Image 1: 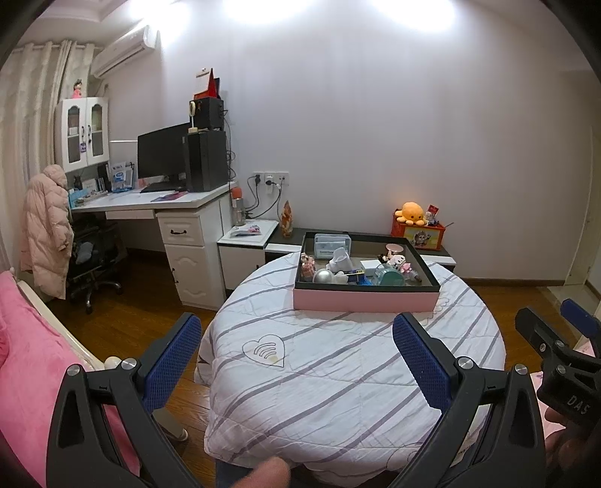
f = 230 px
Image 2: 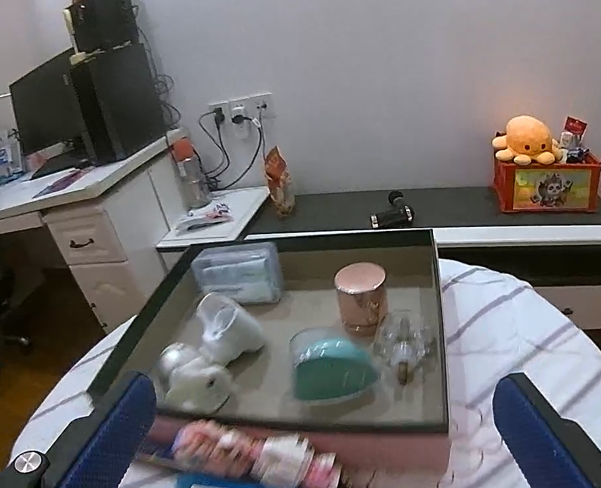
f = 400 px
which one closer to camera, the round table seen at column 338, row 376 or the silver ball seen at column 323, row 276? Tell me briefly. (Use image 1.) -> Should be the round table.
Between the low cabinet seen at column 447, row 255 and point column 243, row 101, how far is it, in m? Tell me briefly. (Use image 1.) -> Close to 1.70m.
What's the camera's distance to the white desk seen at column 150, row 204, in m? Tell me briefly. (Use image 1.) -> Looks like 1.14m.
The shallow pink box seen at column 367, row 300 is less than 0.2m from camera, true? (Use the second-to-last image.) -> No
